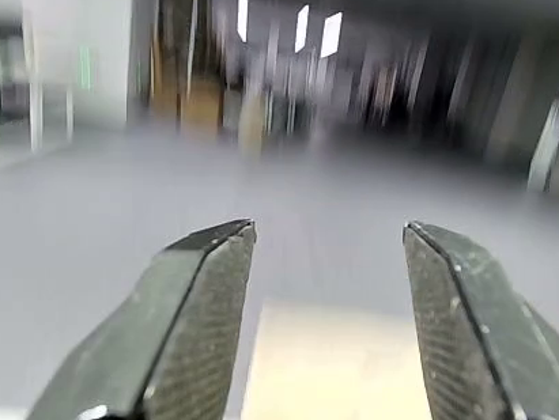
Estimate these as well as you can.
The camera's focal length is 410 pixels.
Query: Estimate the camera's range to the spot at pixel (x=218, y=378). In cm, please. Answer in JSON.
Result: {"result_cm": 7.6}
Query: Estimate the camera's range to the spot at pixel (x=476, y=296). In cm, please. Answer in JSON.
Result: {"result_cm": 5.9}
Query: Estimate the camera's range to the spot at pixel (x=192, y=416). In cm, please. Answer in JSON.
Result: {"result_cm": 6.6}
Query: Estimate the camera's range to the spot at pixel (x=223, y=340). In cm, please. Answer in JSON.
Result: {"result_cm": 7.8}
Query: Estimate the camera's range to the spot at pixel (x=196, y=309). In cm, please. Answer in JSON.
Result: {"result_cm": 6.7}
Query: Estimate the camera's range to the spot at pixel (x=445, y=257). In cm, please. Answer in JSON.
Result: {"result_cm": 6.8}
